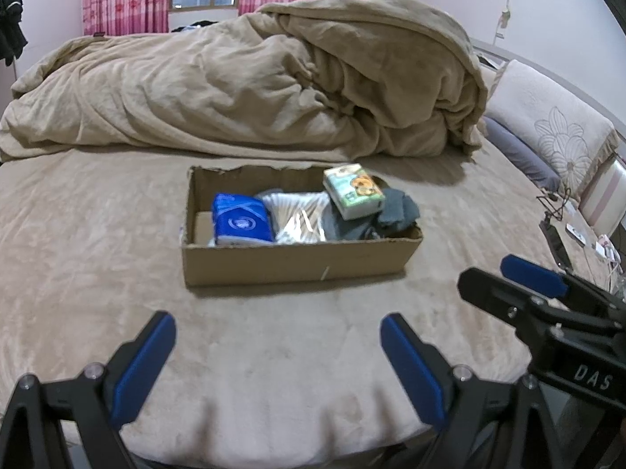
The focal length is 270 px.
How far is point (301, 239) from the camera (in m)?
0.27
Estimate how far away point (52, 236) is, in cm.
28.5
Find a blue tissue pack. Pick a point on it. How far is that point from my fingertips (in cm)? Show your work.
Where the fingertips would meet: at (275, 314), depth ≈ 13.1 cm
Blue tissue pack: at (239, 217), depth ≈ 25.8 cm
Ahead = object depth - fingertip depth = 25.8 - 13.1 = 12.7 cm
Right of the fingertips ≈ -3.5 cm
Down from the fingertips ≈ -5.9 cm
Distance = √(ahead² + right² + down²) = √(12.7² + (-3.5)² + (-5.9)²) = 14.4 cm
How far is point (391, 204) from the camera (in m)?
0.27
